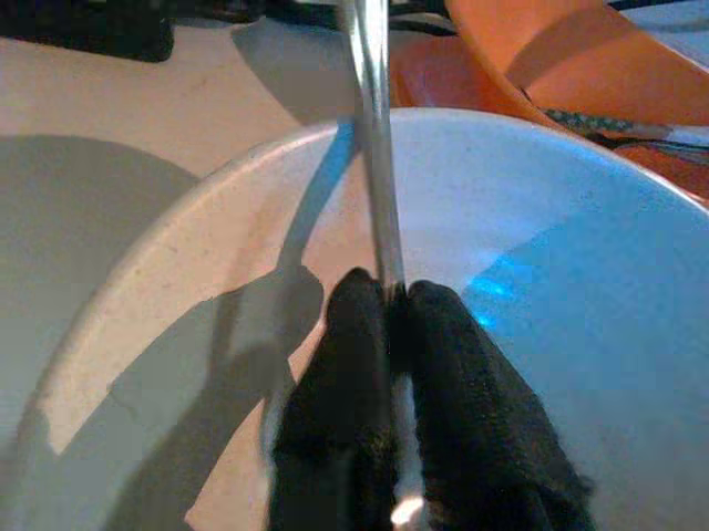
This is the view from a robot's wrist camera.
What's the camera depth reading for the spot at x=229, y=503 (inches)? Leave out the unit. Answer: 4.0
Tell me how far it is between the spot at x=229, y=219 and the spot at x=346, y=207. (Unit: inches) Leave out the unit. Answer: 1.2
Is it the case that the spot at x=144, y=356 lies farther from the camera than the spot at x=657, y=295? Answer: no
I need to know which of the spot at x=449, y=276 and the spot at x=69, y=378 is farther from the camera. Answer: spot at x=449, y=276
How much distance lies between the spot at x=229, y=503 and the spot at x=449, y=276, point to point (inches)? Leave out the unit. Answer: 3.2
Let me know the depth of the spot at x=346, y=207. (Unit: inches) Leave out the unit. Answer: 4.4
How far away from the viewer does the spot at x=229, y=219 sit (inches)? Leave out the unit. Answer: 3.7
